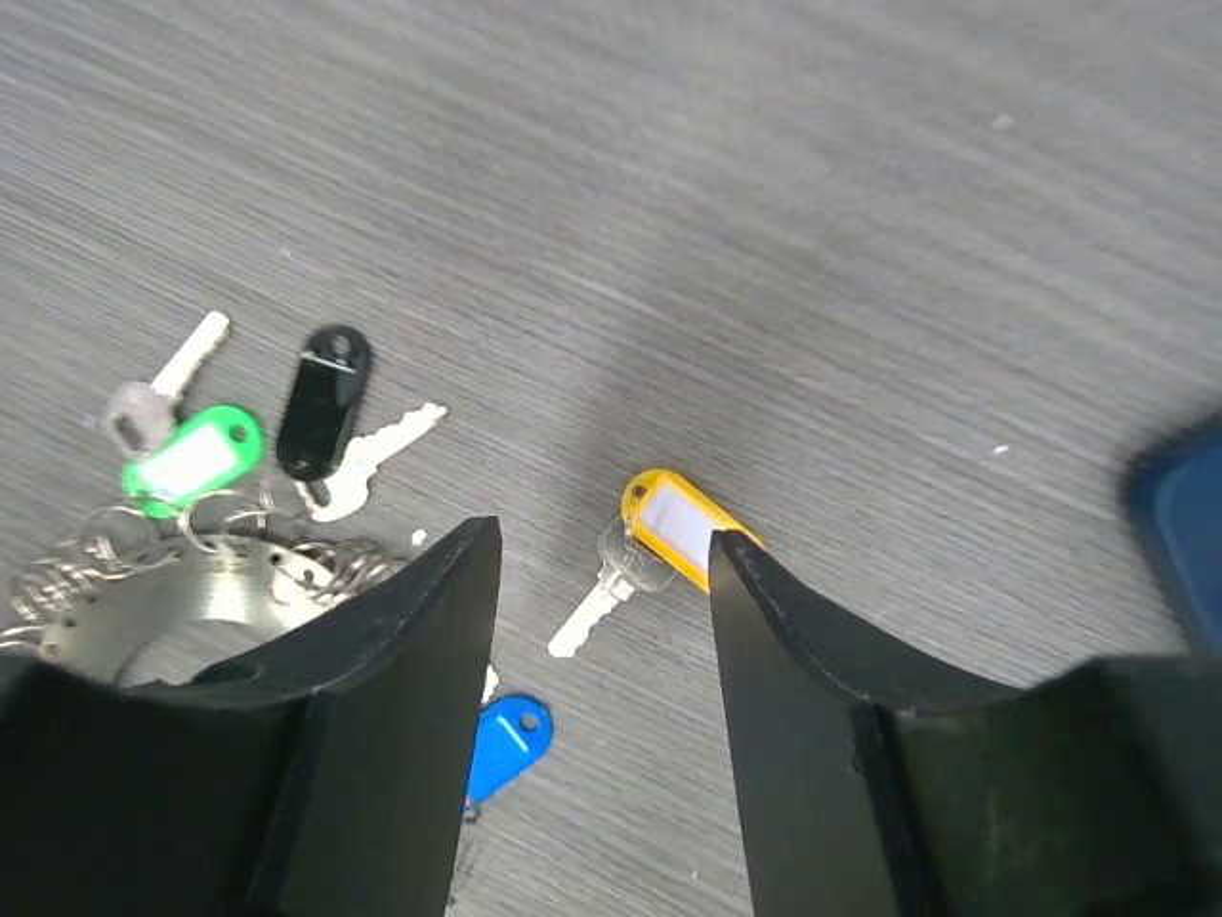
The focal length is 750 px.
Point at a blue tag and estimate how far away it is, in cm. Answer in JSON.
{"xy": [516, 725], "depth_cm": 22.6}
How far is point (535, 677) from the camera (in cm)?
22.8
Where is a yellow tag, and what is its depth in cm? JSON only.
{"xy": [673, 516], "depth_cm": 21.6}
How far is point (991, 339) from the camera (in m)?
0.208
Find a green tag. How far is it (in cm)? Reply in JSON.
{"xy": [214, 447], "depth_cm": 22.9}
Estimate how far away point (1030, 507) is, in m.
0.210
